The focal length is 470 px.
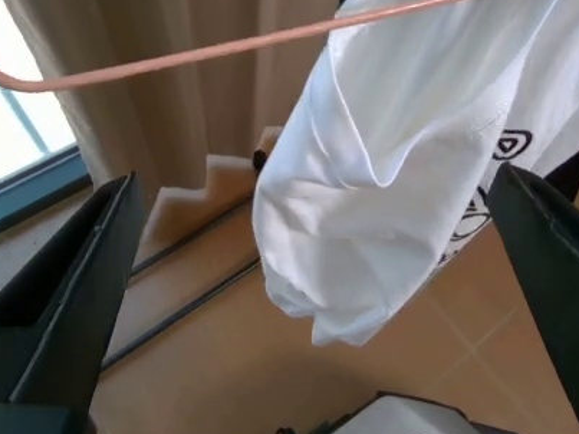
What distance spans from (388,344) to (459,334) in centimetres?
18.8

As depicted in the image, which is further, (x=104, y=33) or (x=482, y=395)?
(x=482, y=395)

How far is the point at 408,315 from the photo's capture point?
1213 mm

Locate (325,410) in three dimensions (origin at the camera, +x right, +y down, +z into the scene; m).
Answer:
(0.084, 0.451, 1.100)

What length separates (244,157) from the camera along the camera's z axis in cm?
135.0

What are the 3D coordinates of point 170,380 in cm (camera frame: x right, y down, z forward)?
(-27.9, 38.2, 109.9)

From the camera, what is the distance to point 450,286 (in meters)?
1.259

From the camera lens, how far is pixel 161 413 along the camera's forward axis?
41.98 inches

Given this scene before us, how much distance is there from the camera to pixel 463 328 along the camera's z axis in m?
1.211

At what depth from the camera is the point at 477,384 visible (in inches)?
45.40

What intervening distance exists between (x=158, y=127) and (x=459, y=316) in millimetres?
884

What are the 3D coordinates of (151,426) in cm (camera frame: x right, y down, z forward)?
(-30.9, 46.9, 105.3)

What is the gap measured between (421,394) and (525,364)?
0.933 feet

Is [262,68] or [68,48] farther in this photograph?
[262,68]

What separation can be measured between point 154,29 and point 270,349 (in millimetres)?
764

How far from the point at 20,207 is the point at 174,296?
1.560 feet

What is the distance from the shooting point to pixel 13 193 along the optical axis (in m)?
1.236

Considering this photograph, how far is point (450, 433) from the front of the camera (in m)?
0.883

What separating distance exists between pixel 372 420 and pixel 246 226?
602 mm

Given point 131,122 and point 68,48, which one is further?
point 131,122

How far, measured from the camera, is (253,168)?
1.379 meters
